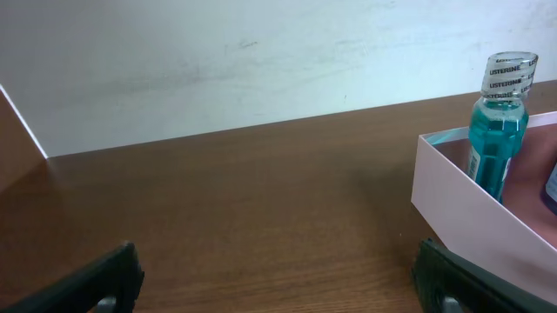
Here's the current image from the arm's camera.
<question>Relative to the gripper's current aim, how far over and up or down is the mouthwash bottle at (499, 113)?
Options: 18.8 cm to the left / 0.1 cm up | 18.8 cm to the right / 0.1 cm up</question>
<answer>18.8 cm to the right / 0.1 cm up</answer>
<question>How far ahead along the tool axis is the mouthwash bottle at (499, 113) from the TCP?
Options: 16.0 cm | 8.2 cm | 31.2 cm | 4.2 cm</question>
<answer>16.0 cm</answer>
